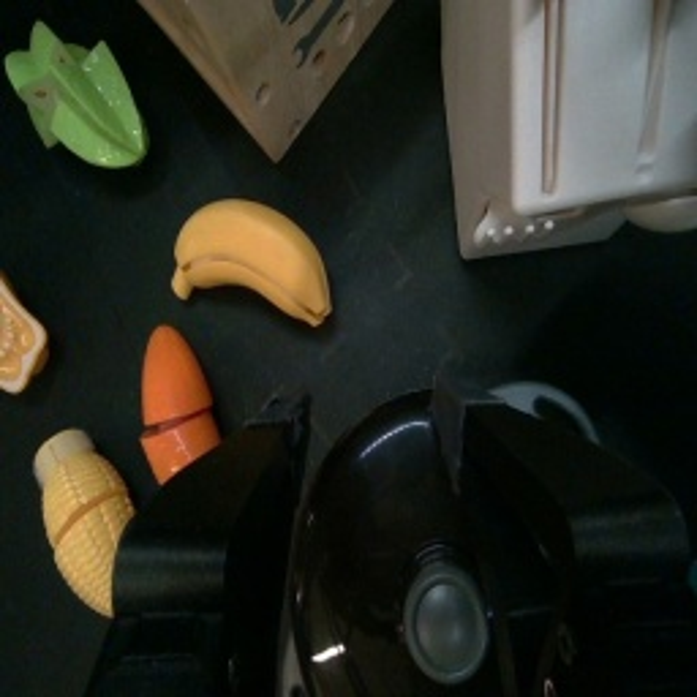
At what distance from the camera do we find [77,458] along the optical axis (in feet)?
0.704

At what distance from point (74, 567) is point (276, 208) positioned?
0.166 metres

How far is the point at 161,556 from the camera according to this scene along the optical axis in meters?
0.070

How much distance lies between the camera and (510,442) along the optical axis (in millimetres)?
94

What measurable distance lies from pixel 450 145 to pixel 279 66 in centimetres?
9.1

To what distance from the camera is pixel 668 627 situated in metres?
0.066

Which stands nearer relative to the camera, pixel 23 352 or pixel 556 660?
pixel 556 660

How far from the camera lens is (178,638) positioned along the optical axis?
0.223 feet

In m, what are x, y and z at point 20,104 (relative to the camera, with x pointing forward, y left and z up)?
(0.277, 0.217, 0.118)

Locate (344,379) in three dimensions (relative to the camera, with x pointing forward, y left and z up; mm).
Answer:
(220, 4, -14)

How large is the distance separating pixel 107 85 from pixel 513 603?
268mm

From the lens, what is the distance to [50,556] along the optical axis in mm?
236

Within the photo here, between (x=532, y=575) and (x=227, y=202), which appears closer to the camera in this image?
(x=532, y=575)

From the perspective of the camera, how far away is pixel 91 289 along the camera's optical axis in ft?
0.827

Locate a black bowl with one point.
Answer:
(436,573)

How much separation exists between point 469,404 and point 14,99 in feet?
1.078

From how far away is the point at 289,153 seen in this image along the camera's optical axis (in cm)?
24.1
